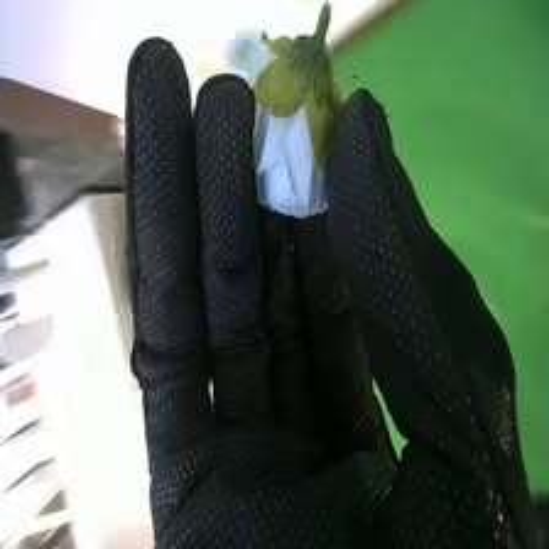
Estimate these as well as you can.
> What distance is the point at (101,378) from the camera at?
Around 2819 mm.
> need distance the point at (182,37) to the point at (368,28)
Estimated: 242 mm.
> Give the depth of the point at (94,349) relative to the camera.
It's about 2806 mm away.
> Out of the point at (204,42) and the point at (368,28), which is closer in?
Looks like the point at (204,42).
